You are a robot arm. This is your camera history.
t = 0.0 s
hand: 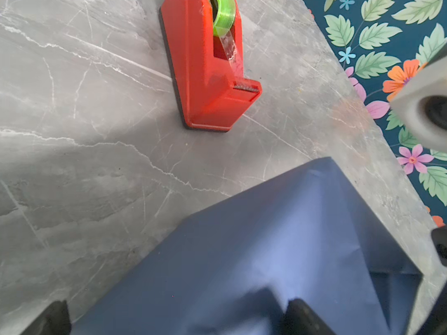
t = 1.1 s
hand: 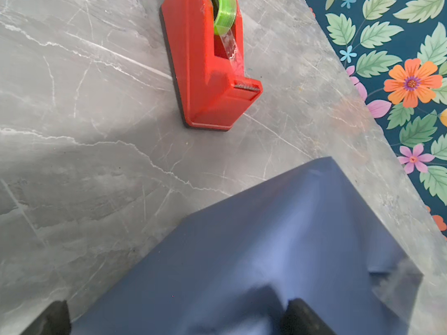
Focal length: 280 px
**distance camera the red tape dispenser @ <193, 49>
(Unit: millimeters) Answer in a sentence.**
The camera is 270 mm from the red tape dispenser @ <193, 49>.

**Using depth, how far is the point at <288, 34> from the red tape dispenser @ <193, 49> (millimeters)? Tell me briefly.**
Roughly 307 mm in a straight line.

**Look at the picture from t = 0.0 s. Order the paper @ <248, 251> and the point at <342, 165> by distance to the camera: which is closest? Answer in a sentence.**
The paper @ <248, 251> sits closer.

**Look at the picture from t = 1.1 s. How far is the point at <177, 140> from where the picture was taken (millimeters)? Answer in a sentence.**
It's roughly 268 mm from the lens.

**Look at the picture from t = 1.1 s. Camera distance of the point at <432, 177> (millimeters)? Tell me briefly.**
Maybe 646 mm.

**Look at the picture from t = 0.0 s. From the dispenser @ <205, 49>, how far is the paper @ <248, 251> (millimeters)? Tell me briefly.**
Looks like 206 mm.

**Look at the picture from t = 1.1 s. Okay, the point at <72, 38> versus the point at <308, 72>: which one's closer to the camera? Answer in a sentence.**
The point at <72, 38> sits closer.

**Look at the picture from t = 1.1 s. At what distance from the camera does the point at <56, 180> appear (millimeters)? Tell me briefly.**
185 mm from the camera.

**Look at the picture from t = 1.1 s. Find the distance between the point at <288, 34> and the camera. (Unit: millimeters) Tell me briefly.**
Looks like 516 mm.

